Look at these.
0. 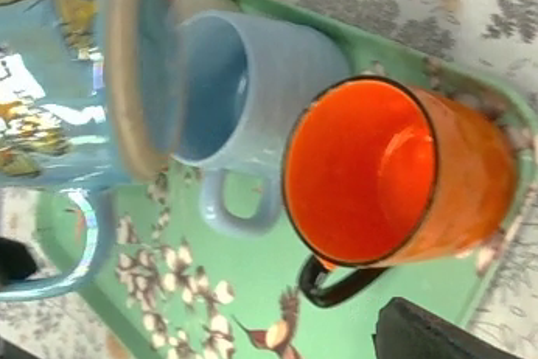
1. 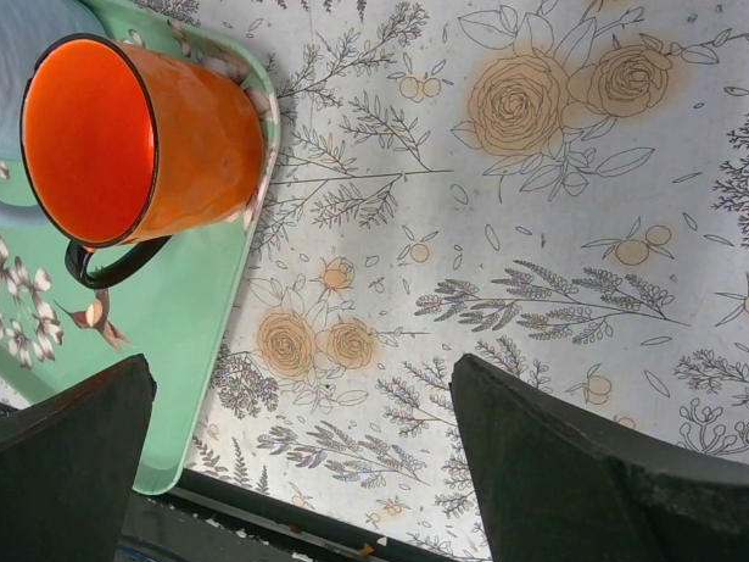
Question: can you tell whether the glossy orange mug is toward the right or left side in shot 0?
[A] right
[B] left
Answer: [A] right

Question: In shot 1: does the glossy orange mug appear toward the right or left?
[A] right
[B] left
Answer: [B] left

